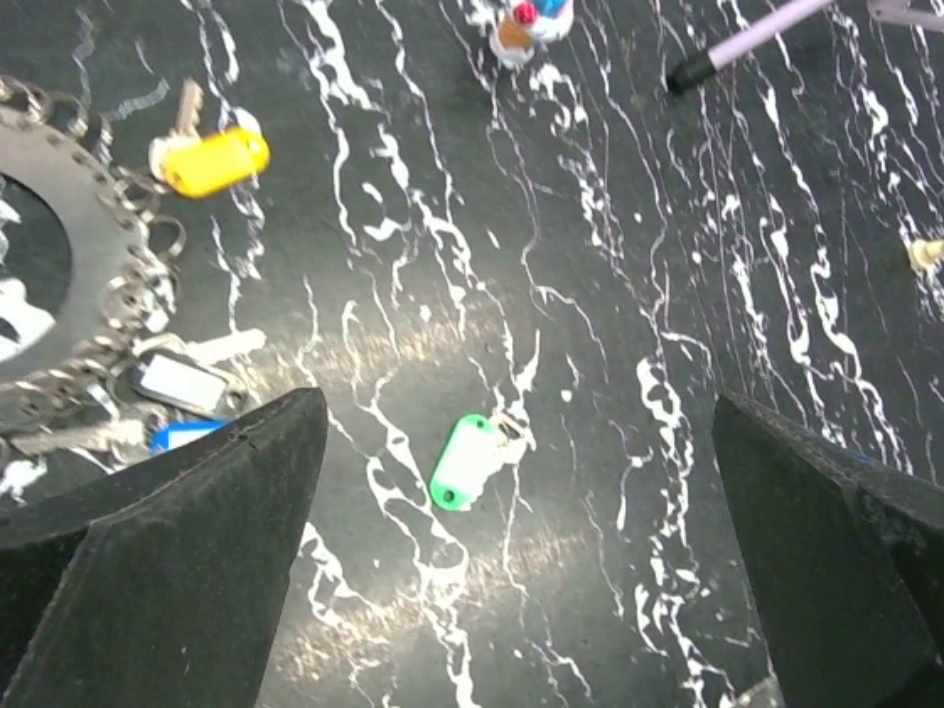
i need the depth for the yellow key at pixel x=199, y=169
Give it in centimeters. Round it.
30 centimeters
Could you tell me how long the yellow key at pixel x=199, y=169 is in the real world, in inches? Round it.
2 inches
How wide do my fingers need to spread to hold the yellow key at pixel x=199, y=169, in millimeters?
23 millimeters
